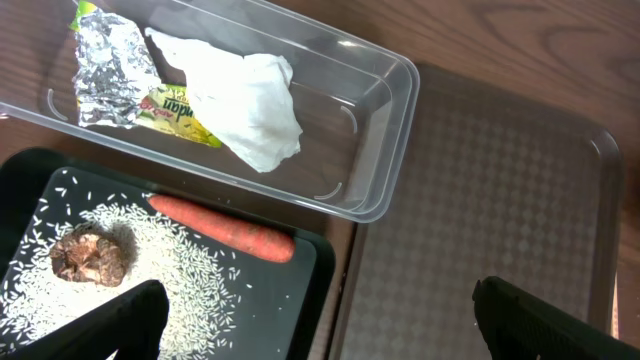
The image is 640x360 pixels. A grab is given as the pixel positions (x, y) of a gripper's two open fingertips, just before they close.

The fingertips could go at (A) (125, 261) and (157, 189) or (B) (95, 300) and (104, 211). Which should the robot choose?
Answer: B

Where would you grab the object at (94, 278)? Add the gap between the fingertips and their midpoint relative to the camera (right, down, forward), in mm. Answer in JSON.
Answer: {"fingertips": [[87, 292], [106, 219]], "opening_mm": 62, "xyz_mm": [-193, 65, 276]}

